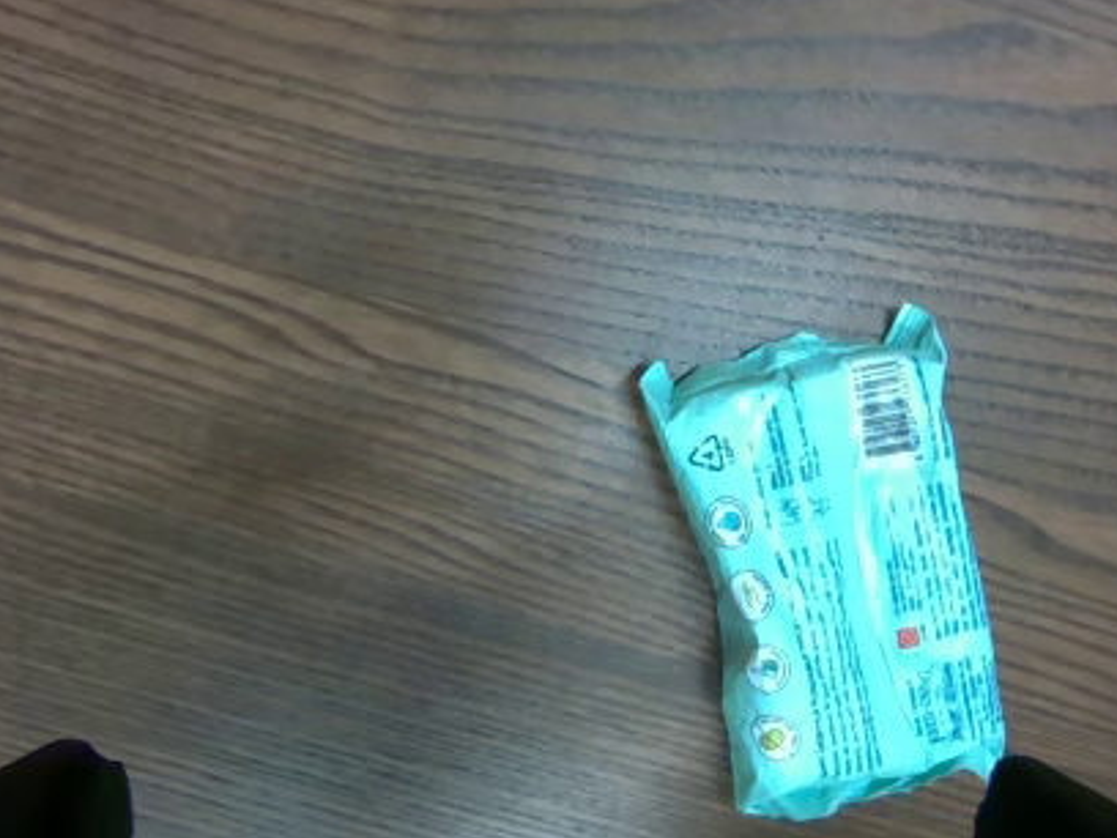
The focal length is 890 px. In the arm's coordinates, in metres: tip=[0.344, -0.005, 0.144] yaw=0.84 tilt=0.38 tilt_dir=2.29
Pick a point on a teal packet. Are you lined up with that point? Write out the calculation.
Teal packet: at (844, 573)
Spot straight below the gripper: (513, 558)
Gap right in the image ~ 0.084 m
Gap up in the image ~ 0.001 m
Image right, in the arm's axes = (cos(yaw), sin(yaw)) = (cos(0.84), sin(0.84)) = (0.667, 0.745)
Image up, in the arm's axes = (-sin(yaw), cos(yaw)) = (-0.745, 0.667)
Move = gap right * image right + gap up * image up = 0.084 * (0.667, 0.745) + 0.001 * (-0.745, 0.667) = (0.055, 0.063) m
Goal = tip + move = (0.344, -0.005) + (0.055, 0.063) = (0.399, 0.058) m
Distance to move = sqrt(0.055**2 + 0.063**2) = 0.084 m
Lined up (within 0.02 m)? 0.084 >= 0.02, so no
